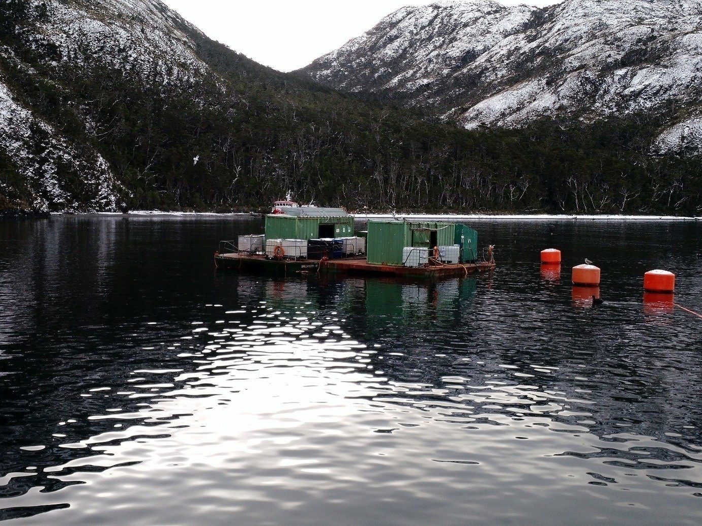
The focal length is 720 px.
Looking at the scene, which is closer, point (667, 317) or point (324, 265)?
point (667, 317)

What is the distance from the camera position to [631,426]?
21082mm

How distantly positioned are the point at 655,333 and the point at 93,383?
2738 centimetres

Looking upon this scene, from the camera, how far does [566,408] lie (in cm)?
2281

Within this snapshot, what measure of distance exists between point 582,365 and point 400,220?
39.8m

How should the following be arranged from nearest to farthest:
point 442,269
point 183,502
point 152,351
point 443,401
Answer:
point 183,502, point 443,401, point 152,351, point 442,269

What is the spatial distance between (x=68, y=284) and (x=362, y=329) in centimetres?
2593

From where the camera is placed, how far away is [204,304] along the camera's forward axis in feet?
148

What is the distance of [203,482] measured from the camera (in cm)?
1672

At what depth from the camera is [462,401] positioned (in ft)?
77.7

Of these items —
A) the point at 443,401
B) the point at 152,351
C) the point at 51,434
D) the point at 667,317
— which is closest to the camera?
the point at 51,434

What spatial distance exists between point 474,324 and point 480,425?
723 inches

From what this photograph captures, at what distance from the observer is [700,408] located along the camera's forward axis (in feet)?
76.0

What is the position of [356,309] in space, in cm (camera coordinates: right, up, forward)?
(36, -286, 4428)

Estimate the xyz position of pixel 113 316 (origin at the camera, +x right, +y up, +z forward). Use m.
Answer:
(-12.92, -2.93, 39.20)

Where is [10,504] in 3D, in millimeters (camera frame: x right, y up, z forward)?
(-7243, -5151, 15375)

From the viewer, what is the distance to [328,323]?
39.0 meters

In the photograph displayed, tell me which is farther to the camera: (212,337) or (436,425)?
(212,337)

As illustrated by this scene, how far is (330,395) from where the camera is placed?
24185 mm

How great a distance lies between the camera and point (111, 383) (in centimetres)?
2524

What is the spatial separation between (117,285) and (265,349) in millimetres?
24738

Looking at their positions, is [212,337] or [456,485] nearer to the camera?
[456,485]

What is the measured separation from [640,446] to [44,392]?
18.6m
